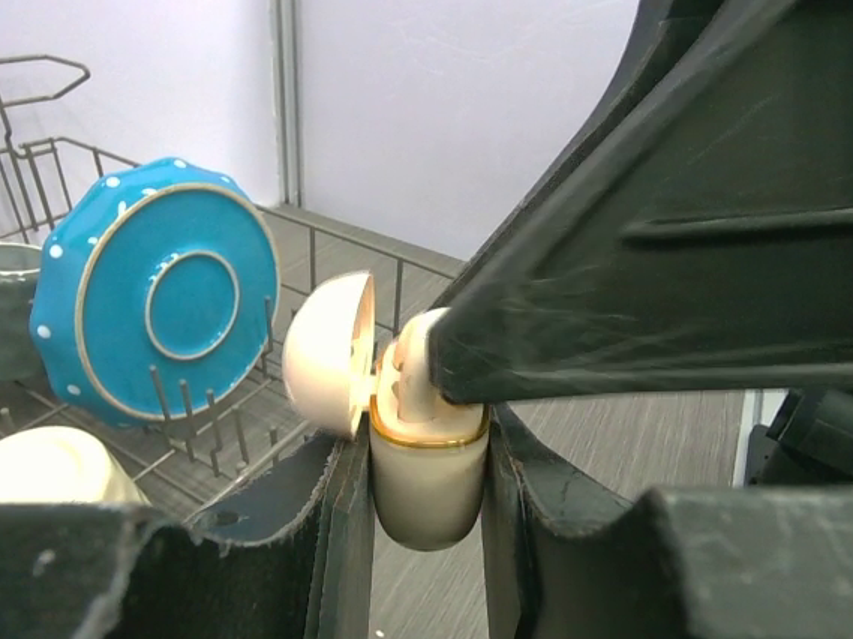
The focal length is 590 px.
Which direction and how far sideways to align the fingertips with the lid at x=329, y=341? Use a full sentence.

The side-to-side move that centers the gripper on the lid at x=329, y=341 is 1.6 centimetres left.

